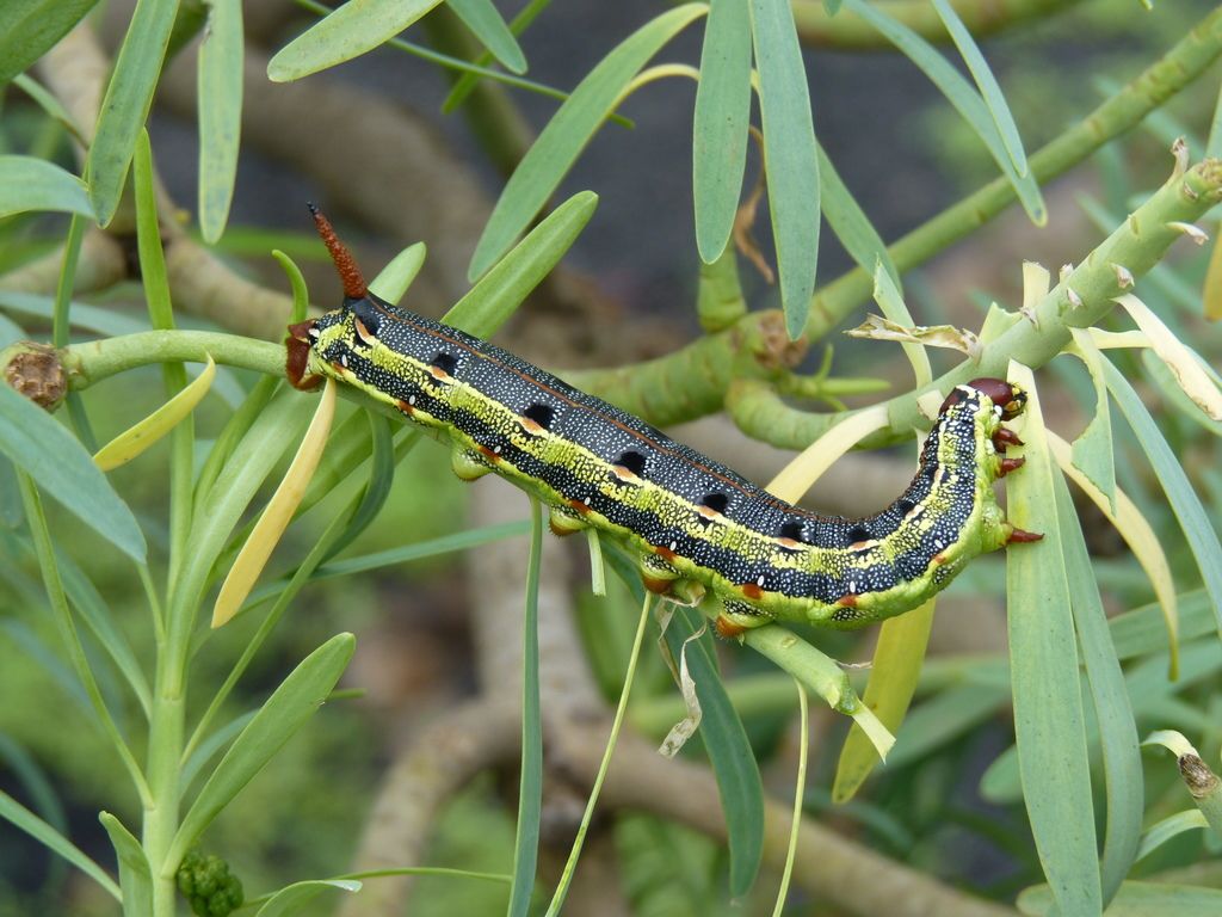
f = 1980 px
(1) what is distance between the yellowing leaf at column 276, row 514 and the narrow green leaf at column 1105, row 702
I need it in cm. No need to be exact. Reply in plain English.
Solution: Approximately 8 centimetres.
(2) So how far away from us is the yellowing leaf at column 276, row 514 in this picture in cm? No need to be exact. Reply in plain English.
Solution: Close to 19 centimetres.
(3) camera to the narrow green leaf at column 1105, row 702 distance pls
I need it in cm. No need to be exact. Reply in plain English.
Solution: Close to 18 centimetres.
